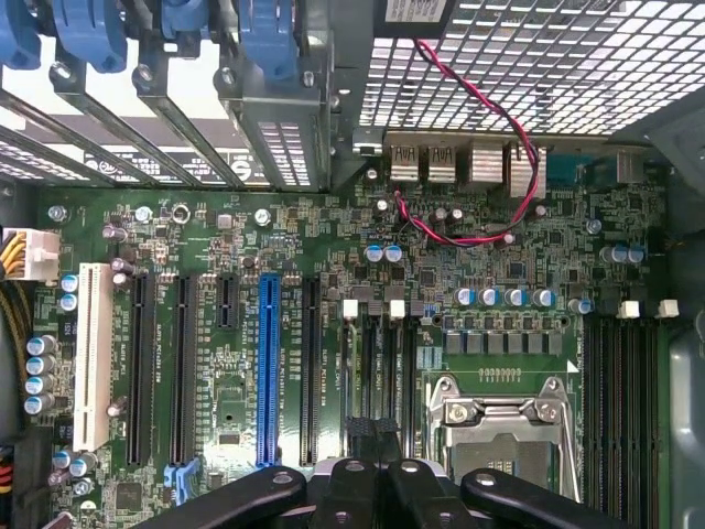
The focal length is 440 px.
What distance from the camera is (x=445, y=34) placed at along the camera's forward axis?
11.5 centimetres

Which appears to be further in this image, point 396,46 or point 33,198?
point 33,198

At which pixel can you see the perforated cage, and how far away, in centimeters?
(528, 56), 12.5 centimeters

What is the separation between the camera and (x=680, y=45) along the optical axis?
11.8 cm

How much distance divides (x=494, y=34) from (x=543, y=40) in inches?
0.56

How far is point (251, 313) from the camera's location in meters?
0.217

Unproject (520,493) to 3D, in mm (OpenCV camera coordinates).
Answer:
(35, 46, 89)

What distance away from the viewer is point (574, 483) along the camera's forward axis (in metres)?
0.216

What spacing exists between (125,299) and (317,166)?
0.120 meters

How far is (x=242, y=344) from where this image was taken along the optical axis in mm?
217

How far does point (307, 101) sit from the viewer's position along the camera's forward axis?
0.112m

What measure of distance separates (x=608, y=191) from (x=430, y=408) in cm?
14.4

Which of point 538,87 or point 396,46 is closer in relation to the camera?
point 396,46

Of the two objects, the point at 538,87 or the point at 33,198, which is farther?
the point at 33,198

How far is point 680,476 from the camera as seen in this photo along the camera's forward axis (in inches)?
8.71

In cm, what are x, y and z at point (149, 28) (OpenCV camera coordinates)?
(-5.0, -6.0, 10.7)

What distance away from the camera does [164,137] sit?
0.145 meters

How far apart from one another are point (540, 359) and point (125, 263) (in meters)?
0.213
